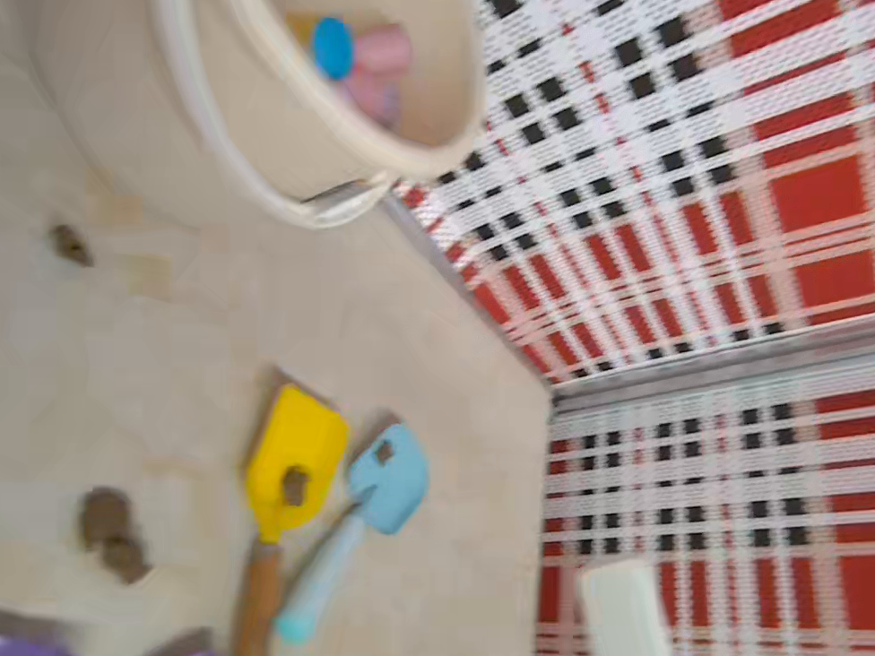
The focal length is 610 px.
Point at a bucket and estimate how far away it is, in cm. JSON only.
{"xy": [127, 65], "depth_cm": 28.2}
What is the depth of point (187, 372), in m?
0.386
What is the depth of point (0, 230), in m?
0.312
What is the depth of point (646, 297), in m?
0.700
